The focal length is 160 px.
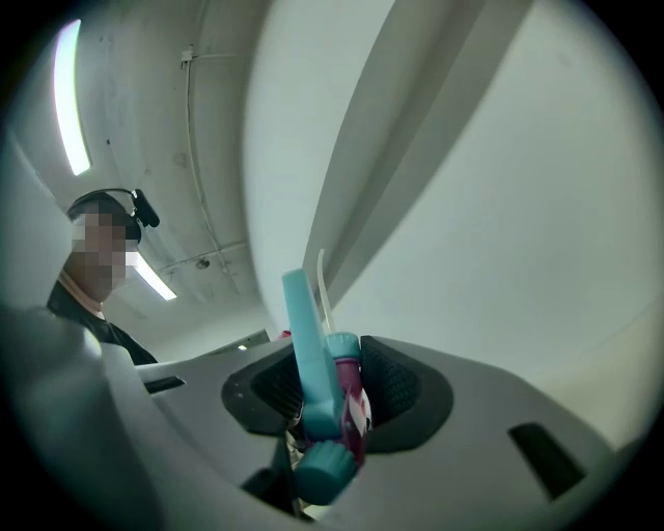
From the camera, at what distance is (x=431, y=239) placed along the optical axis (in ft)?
1.095

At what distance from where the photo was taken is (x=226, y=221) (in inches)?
69.33

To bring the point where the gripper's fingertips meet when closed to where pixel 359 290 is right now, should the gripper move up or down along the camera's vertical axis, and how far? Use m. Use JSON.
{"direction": "down", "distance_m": 0.062}

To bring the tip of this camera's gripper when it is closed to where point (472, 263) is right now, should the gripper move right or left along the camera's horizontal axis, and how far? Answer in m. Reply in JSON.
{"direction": "right", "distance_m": 0.299}

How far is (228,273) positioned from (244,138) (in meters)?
2.214

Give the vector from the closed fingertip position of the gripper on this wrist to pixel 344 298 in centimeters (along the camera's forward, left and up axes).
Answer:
(60.5, -5.0, -11.4)

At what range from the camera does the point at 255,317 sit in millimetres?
2920

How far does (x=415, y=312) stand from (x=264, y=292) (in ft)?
7.181

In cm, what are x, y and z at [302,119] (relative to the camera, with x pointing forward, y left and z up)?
(32.4, 8.9, 38.1)

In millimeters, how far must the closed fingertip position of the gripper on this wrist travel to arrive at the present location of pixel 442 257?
342

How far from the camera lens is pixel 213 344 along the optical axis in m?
2.352

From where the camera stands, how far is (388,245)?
0.440 metres

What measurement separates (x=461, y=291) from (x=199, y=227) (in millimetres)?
2697

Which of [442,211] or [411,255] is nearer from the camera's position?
[442,211]

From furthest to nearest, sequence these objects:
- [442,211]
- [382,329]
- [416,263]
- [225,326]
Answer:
[225,326], [382,329], [416,263], [442,211]

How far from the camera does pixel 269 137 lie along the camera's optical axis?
0.527 meters

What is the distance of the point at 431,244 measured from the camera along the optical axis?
0.338m

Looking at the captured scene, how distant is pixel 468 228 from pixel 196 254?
3021mm

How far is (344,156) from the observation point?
303mm

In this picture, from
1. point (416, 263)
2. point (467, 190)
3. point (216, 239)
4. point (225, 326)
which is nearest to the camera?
point (467, 190)

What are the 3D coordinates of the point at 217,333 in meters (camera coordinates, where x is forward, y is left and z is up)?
(2.497, 2.350, -1.416)

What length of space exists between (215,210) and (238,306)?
86.11 inches

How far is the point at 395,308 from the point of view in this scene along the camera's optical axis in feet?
1.581

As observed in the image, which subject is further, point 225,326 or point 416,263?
point 225,326

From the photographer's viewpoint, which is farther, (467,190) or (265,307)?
(265,307)

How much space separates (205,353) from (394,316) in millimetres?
3551

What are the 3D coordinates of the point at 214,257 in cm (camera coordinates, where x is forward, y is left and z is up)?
(213.3, 195.2, 7.3)
